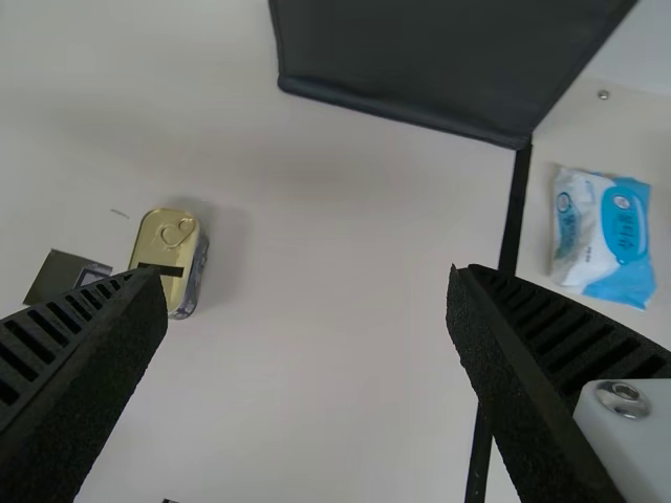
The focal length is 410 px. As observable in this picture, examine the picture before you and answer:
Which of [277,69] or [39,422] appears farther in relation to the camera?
[277,69]

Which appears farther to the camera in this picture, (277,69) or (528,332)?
(277,69)

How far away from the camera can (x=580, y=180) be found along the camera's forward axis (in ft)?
1.357

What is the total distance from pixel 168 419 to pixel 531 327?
37.7cm

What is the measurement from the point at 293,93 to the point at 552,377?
471mm

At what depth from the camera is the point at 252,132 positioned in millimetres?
470

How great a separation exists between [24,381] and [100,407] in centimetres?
1.5

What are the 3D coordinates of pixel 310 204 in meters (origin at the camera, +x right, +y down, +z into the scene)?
(-0.027, -0.050, 0.445)

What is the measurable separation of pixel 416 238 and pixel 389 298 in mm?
72

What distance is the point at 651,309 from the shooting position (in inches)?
16.62

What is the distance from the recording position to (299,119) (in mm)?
477

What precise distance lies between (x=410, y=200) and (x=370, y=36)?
6.64 inches

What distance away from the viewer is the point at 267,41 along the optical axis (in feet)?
1.674

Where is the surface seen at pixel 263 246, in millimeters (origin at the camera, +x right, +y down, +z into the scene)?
(-76, -4, 430)

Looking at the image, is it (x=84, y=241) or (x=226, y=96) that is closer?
(x=84, y=241)

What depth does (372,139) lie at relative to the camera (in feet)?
1.549

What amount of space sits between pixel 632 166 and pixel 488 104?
19.7cm

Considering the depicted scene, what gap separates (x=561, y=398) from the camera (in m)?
0.068

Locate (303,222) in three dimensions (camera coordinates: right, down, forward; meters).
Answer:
(-0.035, -0.030, 0.439)

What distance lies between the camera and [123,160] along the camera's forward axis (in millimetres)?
455

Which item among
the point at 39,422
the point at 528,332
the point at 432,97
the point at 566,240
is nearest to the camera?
the point at 39,422

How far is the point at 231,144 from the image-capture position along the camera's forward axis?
1.526 feet

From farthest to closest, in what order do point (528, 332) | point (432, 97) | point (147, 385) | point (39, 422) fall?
1. point (432, 97)
2. point (147, 385)
3. point (528, 332)
4. point (39, 422)
